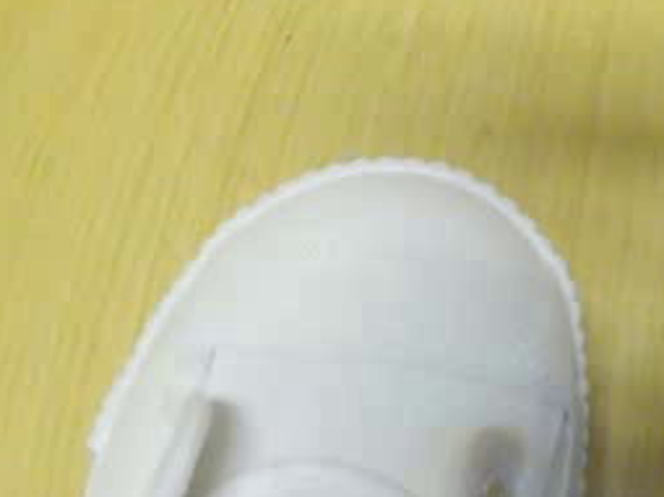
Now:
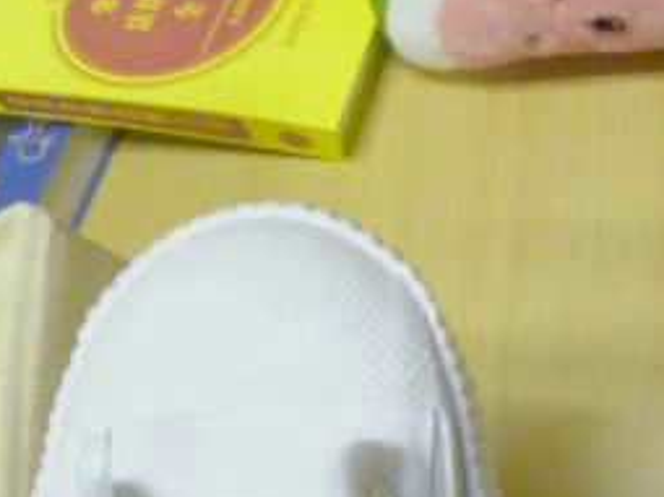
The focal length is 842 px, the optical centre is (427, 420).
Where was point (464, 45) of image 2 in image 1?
out of view
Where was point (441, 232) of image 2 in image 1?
[168, 1]
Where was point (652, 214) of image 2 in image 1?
out of view
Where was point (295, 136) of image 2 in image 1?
out of view
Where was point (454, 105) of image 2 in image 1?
out of view
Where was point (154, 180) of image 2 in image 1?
out of view
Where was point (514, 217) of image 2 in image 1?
out of view
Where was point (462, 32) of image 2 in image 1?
out of view
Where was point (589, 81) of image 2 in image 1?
out of view
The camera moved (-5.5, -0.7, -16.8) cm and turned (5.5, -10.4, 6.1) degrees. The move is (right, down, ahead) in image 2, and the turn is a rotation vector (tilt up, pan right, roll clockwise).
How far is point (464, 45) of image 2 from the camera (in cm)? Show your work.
Match in image 1: out of view, so can't triangulate
Depth ≈ 36.0 cm
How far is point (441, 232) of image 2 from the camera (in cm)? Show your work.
Match in image 1: (168, 1)
Lens distortion: too large to triangulate
Depth ≈ 39.4 cm
